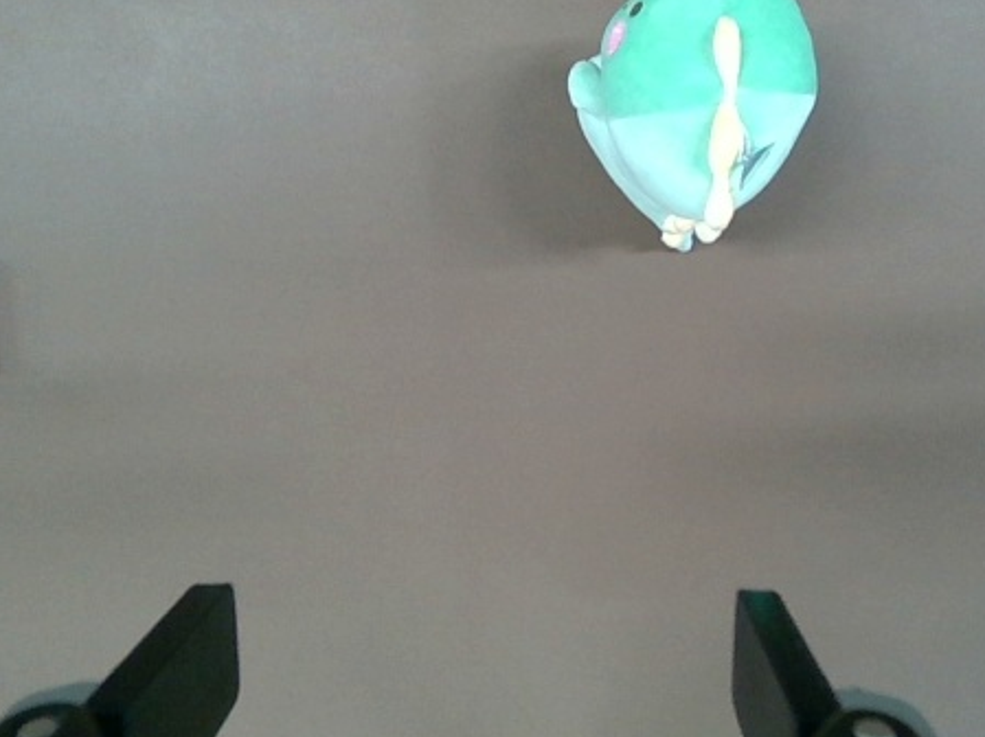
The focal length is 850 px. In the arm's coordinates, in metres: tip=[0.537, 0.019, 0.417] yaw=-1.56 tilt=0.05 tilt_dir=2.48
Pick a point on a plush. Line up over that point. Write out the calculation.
Plush: at (692, 99)
Spot straight below the gripper: (548, 292)
Error right in the image ≈ 0.071 m
Error up in the image ≈ 0.114 m
Image right, in the arm's axes = (cos(yaw), sin(yaw)) = (cos(-1.56), sin(-1.56)) = (0.011, -1.000)
Image up, in the arm's axes = (-sin(yaw), cos(yaw)) = (1.000, 0.011)
Move = error right × image right + error up × image up = 0.071 × (0.011, -1.000) + 0.114 × (1.000, 0.011) = (0.115, -0.070) m
New position = tip + move = (0.537, 0.019) + (0.115, -0.070) = (0.652, -0.051) m
Length of the move = √(0.115² + (-0.070)²) = 0.135 m
Lined up before the move (within 0.02 m)? 0.135 ≥ 0.02, so no
